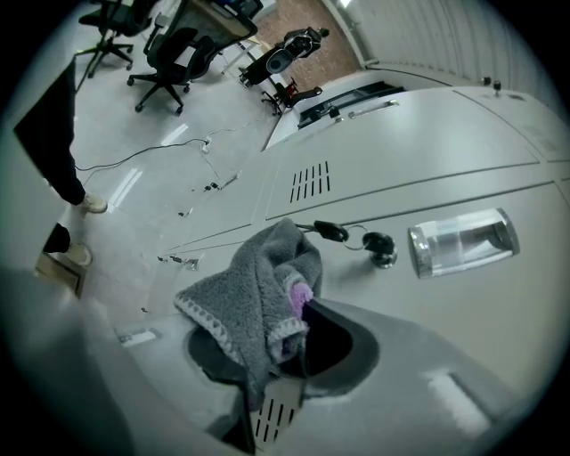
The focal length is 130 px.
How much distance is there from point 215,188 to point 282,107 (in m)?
3.520

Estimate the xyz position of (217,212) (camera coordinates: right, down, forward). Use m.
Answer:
(-0.190, -0.042, 0.350)

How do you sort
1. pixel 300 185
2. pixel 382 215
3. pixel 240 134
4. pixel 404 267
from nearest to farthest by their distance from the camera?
pixel 404 267
pixel 382 215
pixel 300 185
pixel 240 134

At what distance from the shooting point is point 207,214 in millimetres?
407

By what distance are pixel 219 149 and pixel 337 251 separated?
5.233 feet

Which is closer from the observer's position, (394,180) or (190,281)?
(394,180)

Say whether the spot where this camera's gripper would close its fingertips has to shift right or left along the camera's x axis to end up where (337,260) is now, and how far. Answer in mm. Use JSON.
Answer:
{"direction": "right", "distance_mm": 53}

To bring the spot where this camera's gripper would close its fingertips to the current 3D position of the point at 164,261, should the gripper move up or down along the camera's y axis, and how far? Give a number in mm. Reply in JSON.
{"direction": "down", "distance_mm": 132}

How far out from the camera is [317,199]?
6.40 inches

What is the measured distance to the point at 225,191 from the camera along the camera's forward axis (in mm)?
399

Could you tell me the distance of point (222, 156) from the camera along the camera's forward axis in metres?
1.248

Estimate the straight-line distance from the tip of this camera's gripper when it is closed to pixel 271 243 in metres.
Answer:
0.040

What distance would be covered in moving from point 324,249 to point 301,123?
327.5cm

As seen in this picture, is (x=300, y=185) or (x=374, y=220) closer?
(x=374, y=220)

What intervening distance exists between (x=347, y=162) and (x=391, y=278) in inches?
5.95

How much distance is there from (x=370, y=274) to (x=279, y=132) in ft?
8.322

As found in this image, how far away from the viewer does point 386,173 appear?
0.122 metres

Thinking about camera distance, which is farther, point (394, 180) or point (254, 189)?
point (254, 189)

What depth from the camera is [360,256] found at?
0.338 feet

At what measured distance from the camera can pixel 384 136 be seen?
0.480ft

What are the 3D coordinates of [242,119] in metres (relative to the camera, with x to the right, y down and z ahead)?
(-0.634, -1.581, 1.609)

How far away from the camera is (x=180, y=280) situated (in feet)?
0.987

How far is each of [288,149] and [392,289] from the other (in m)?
0.323

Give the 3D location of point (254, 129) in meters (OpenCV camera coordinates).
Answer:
(-0.496, -1.535, 1.804)

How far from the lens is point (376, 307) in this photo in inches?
3.05

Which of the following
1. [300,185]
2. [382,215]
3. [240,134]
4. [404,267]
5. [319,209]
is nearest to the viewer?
[404,267]

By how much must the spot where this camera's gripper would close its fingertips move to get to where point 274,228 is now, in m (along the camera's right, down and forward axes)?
(-0.003, -0.052, 0.014)
